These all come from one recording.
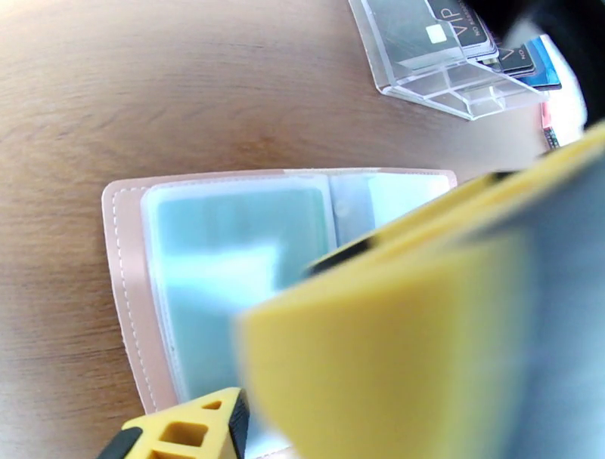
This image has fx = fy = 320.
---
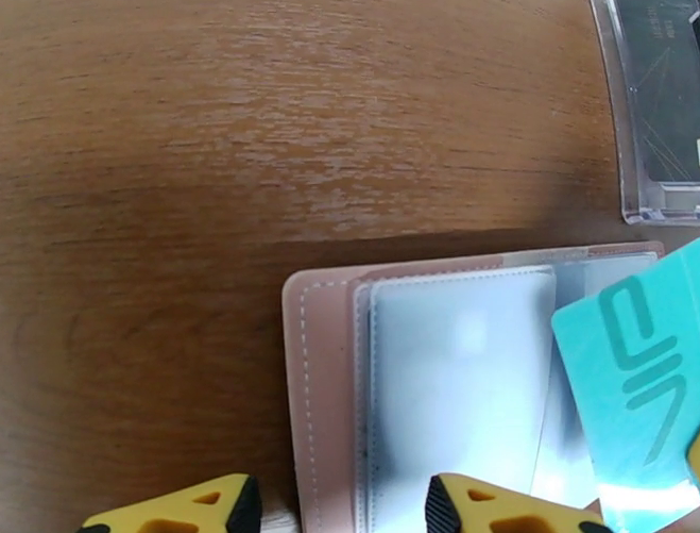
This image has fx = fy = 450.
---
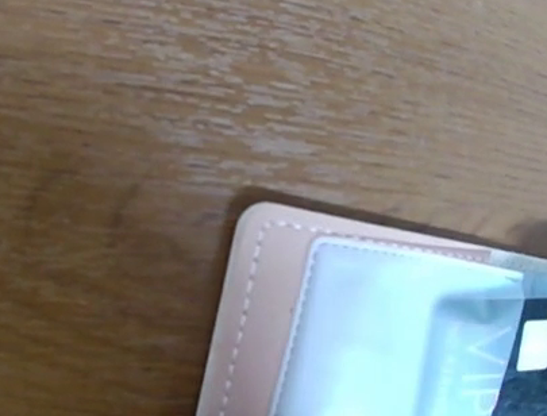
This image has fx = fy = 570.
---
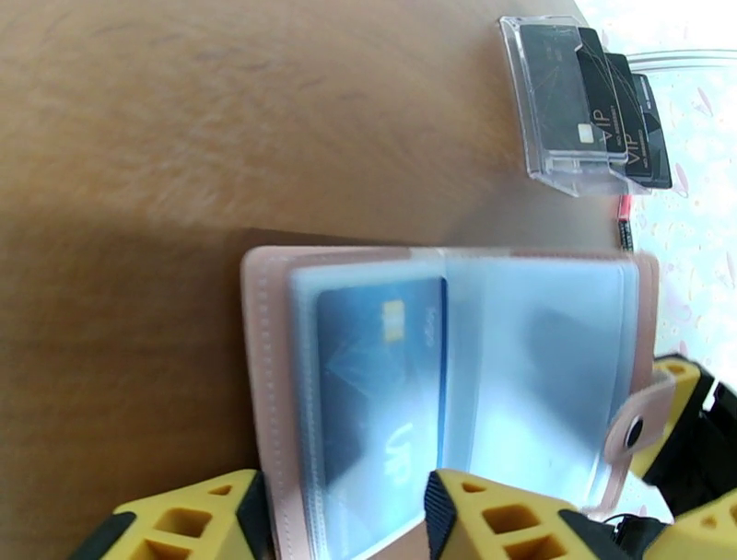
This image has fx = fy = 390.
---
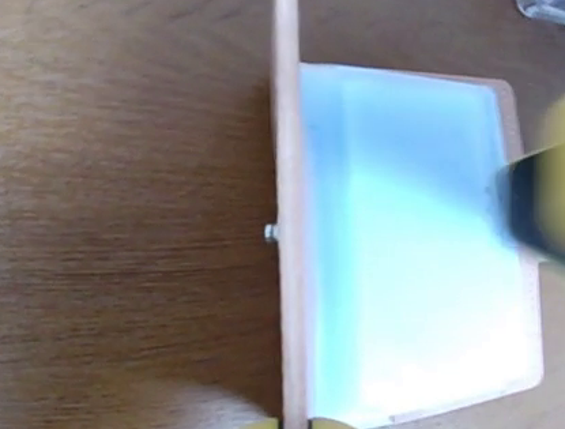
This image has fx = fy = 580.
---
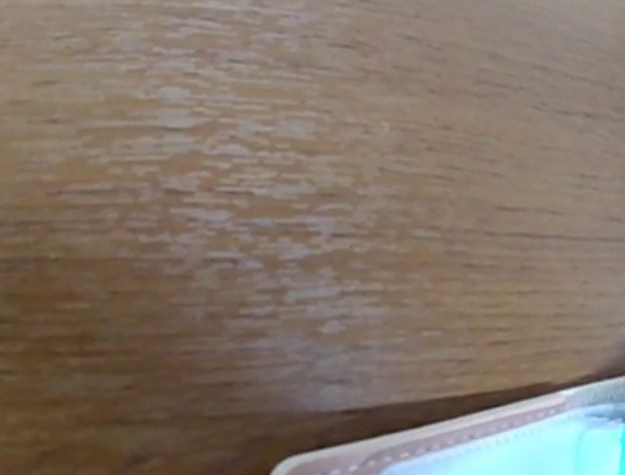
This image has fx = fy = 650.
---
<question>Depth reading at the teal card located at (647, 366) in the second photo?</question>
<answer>The camera is 94 mm from the teal card located at (647, 366) in the second photo.</answer>
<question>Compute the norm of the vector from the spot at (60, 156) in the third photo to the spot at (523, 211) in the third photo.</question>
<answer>I'd say 95 mm.</answer>
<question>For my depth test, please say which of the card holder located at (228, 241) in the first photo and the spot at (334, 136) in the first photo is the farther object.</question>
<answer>Looks like the spot at (334, 136) in the first photo.</answer>
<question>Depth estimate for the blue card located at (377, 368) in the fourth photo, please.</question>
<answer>About 102 mm.</answer>
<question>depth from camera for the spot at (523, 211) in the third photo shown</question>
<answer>Approximately 117 mm.</answer>
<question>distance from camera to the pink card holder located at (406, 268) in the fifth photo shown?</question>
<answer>It's 156 mm away.</answer>
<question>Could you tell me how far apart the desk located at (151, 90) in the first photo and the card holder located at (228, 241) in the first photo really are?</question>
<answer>The distance is about 58 mm.</answer>
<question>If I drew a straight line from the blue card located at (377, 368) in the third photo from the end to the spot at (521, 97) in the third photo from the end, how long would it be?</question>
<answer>I get 174 mm.</answer>
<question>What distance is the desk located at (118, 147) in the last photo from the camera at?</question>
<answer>83 mm or so.</answer>
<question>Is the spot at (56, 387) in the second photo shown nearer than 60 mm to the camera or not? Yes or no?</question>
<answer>No</answer>
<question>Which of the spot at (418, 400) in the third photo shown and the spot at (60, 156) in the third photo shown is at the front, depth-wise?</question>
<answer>The spot at (60, 156) in the third photo shown is the nearer one.</answer>
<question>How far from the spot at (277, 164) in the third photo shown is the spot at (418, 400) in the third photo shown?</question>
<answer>Close to 54 mm.</answer>
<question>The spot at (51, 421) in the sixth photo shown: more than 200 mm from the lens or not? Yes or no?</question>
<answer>No</answer>
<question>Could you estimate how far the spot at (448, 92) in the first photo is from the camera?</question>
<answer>Depth: 143 mm.</answer>
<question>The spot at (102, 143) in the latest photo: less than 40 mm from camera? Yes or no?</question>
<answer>No</answer>
